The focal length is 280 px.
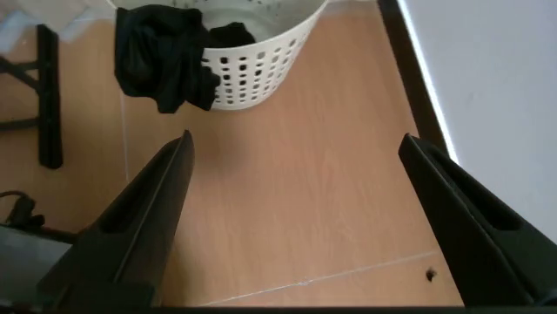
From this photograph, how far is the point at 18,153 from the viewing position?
0.720 m

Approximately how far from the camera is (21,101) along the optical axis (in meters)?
0.754

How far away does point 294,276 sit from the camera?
0.708 metres

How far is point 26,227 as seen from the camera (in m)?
0.460

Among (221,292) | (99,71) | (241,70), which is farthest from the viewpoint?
(99,71)

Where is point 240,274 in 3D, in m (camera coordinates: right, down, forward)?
(-0.091, 0.286, 0.696)

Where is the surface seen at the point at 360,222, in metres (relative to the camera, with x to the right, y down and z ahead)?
(0.220, 0.173, 0.755)

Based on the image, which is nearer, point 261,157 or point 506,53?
point 506,53

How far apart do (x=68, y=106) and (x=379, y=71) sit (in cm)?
90.1

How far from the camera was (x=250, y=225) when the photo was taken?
72.7 centimetres

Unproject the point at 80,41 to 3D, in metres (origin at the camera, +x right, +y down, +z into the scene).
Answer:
(-0.576, -0.338, 0.820)

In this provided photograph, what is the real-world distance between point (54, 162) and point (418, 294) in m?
0.982

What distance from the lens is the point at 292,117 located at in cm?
81.5

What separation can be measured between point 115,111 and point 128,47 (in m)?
0.371

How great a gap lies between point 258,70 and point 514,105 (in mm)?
530

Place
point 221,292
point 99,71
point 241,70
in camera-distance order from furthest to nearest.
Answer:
point 99,71
point 221,292
point 241,70

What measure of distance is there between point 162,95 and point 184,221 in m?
0.356

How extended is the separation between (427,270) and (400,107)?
0.462 m

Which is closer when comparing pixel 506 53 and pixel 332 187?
pixel 506 53

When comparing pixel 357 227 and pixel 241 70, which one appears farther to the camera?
pixel 357 227

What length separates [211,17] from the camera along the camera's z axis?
0.843 meters

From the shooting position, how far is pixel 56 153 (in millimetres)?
715

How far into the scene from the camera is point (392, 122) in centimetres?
84.1
